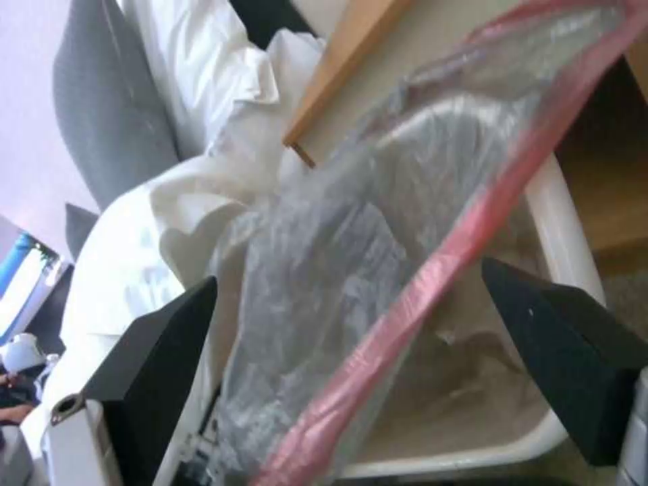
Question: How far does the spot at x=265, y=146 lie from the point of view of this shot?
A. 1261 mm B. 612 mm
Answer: B

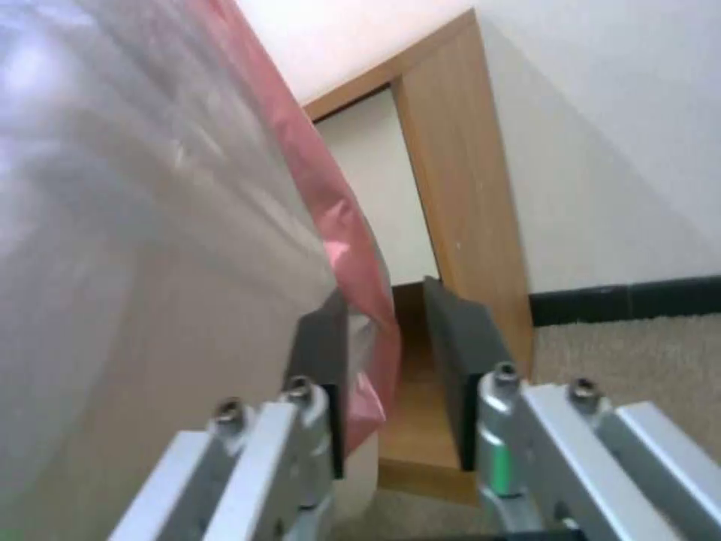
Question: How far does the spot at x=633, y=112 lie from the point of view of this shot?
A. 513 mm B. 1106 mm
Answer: A

